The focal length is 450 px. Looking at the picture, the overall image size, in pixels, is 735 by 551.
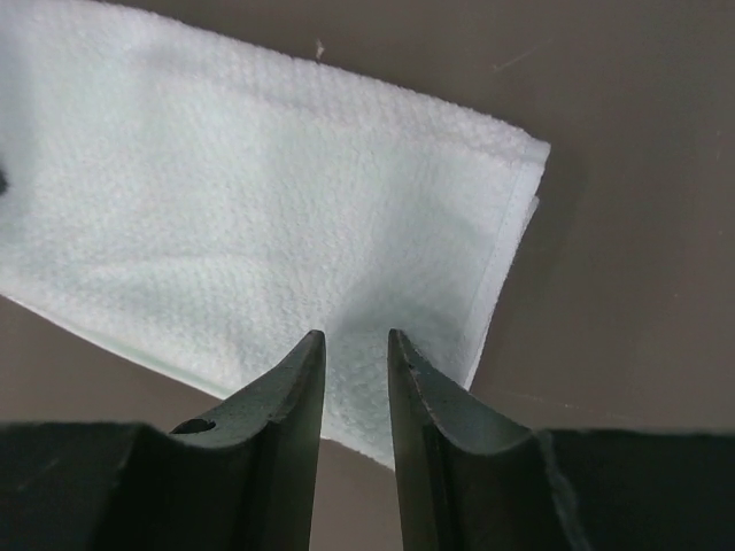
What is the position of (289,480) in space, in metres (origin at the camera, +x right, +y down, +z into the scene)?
(-0.013, 0.034, 0.075)

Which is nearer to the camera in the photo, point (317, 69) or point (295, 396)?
point (295, 396)

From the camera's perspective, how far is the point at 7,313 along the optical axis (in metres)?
0.220

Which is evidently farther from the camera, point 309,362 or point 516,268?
point 516,268

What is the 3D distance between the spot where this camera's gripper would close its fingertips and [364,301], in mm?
17

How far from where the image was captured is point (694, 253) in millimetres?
152

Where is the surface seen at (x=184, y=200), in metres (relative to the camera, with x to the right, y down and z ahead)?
(-0.070, -0.030, 0.172)

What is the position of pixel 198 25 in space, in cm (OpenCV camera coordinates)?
(-7.2, -10.7, 18.9)

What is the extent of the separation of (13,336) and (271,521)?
0.225 m

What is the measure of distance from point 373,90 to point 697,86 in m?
0.109

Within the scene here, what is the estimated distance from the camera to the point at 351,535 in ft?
0.609

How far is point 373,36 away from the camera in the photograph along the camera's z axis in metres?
0.173

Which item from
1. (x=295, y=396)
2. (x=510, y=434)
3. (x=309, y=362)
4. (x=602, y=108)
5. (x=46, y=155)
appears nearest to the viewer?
(x=510, y=434)

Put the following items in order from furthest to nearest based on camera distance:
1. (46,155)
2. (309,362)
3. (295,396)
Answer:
(46,155) > (309,362) > (295,396)

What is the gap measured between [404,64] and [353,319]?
0.323 ft

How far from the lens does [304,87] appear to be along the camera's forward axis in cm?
16.2

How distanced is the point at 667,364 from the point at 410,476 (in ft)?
0.394

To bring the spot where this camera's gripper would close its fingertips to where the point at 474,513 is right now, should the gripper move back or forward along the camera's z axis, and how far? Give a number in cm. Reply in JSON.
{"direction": "back", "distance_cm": 9.8}

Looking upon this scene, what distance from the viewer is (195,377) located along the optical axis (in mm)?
182

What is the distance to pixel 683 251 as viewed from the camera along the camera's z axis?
153mm

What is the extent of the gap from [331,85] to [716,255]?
0.145 metres

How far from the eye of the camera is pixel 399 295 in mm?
157

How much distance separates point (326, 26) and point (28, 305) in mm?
175

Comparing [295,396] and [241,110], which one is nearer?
[295,396]

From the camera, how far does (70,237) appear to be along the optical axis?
0.608 feet

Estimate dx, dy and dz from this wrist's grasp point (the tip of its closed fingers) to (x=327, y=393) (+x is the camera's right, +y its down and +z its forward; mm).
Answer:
(-11, 22, 18)

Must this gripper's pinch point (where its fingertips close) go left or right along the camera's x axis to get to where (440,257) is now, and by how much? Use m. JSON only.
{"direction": "right", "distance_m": 0.028}
